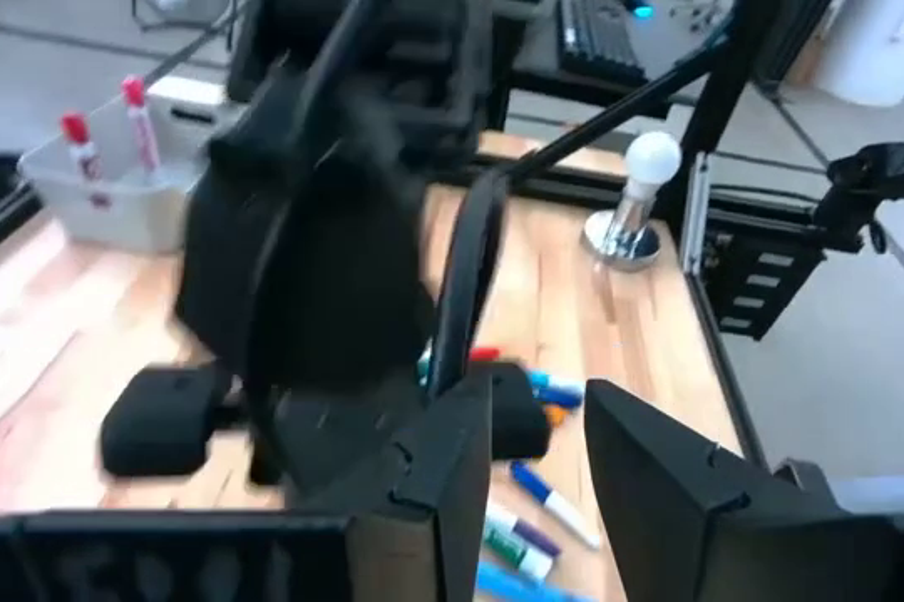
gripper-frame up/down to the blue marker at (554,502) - Down 22 centimeters
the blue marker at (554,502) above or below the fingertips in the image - Below
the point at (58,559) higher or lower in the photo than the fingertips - Lower
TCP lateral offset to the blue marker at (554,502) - Right 4 centimeters
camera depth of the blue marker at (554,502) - 41 centimeters
